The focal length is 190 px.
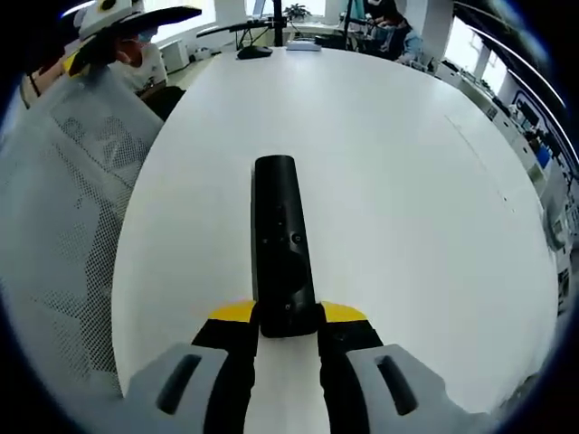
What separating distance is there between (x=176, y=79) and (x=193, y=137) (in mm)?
3220

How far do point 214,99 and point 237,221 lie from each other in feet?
0.801

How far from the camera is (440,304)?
0.377 ft

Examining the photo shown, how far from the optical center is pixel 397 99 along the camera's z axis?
0.929 ft

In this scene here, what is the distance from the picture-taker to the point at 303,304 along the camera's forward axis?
4.34 inches

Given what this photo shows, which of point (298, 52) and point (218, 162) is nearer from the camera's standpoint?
point (218, 162)

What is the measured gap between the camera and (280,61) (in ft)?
1.215

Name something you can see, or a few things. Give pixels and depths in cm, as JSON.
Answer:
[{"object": "black remote control", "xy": [281, 244], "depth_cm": 13.0}]

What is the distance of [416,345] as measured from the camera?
0.100 metres

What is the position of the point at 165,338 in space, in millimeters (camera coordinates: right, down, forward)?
(-99, 98, 104)

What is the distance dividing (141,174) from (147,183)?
25 millimetres

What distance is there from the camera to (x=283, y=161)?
0.537ft

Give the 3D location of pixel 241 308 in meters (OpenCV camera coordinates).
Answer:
(-0.026, 0.051, 0.093)

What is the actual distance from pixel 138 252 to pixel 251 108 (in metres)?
0.232

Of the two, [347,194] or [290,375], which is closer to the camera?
[290,375]

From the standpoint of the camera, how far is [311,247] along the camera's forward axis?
0.472ft

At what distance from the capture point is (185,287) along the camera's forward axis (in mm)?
126

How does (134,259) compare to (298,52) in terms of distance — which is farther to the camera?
(298,52)
